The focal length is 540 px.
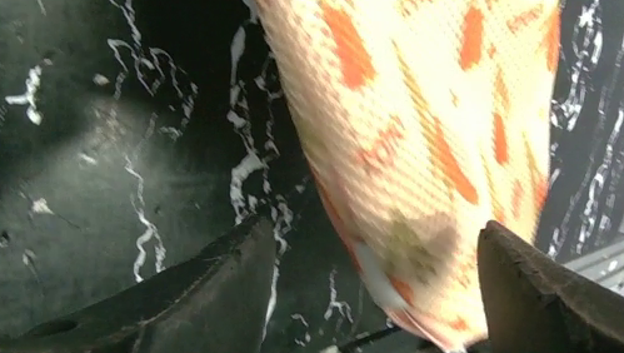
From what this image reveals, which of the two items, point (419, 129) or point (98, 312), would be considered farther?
point (419, 129)

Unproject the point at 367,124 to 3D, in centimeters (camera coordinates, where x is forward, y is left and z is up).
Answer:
(13.3, -1.4, 1.3)

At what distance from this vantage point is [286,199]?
0.240m

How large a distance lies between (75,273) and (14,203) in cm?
3.3

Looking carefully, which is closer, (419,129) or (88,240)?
(419,129)

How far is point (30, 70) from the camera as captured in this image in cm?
16.2

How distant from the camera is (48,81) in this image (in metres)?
0.166

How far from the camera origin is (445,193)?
15.1 centimetres

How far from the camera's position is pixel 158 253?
0.209 meters

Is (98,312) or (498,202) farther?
(498,202)

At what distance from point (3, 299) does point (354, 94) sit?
0.129 metres

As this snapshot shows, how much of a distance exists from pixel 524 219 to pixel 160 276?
0.471 feet

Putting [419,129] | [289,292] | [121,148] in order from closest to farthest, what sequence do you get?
1. [419,129]
2. [121,148]
3. [289,292]

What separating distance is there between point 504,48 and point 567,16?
7.40 inches

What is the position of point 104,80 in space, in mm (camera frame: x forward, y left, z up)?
(176, 63, 30)

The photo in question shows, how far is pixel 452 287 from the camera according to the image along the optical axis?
6.18 inches

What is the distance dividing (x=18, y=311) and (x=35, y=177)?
4.5 cm

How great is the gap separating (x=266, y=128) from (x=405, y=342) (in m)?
0.199

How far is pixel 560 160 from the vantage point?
41.3 cm

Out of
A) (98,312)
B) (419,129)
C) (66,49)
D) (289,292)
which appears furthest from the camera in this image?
(289,292)

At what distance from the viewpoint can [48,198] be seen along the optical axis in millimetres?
178

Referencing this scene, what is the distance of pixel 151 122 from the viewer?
0.190 meters

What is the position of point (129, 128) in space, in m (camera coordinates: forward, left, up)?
(0.186, 0.059, 0.016)
